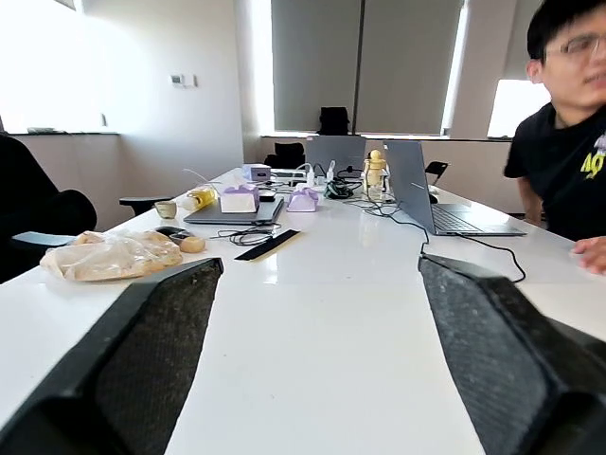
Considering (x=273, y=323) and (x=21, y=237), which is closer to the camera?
(x=273, y=323)

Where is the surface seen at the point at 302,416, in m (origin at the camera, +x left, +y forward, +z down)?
(0.009, 0.255, 0.151)

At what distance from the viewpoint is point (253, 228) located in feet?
2.38

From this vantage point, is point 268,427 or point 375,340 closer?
point 268,427

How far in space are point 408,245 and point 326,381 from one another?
442mm

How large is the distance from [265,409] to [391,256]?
414mm

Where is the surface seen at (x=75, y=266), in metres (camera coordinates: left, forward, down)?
(0.371, 0.450, 0.032)

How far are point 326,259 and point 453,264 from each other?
49.6cm

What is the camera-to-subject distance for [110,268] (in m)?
0.46

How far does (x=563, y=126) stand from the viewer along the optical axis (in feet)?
2.28

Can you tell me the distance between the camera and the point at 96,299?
41.3cm

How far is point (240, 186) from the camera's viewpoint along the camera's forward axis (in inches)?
32.75

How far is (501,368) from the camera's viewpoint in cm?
5.9

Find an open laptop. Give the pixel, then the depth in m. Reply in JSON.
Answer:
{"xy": [409, 180], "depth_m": 0.812}

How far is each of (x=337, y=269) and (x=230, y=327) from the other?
23.1 cm

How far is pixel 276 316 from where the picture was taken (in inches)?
15.40

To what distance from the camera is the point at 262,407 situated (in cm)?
26.2

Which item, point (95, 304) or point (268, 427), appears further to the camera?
point (95, 304)
